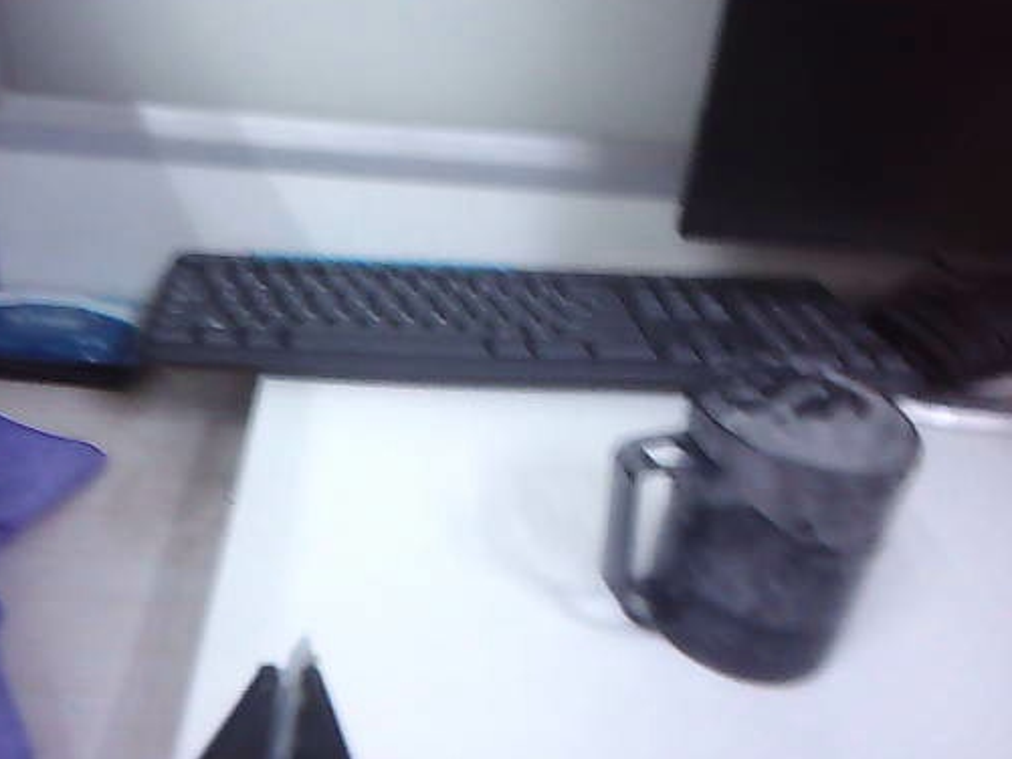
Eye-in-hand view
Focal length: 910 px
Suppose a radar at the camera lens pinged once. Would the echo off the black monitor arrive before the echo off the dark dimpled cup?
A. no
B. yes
A
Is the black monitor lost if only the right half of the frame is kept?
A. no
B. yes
A
